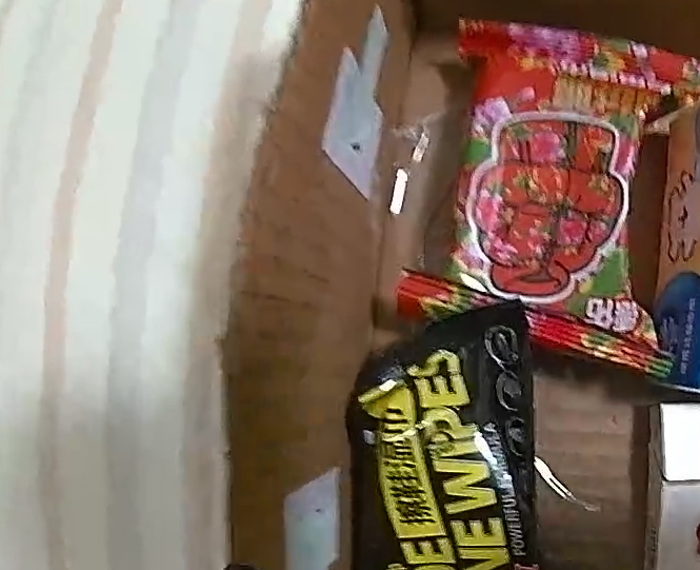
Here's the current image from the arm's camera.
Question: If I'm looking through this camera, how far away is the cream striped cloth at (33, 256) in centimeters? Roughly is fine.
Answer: About 27 cm.

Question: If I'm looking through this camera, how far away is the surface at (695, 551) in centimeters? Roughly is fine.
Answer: About 18 cm.

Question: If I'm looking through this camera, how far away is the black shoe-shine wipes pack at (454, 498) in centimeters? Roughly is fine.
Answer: About 18 cm.

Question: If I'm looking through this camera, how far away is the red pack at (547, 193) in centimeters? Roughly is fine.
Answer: About 19 cm.

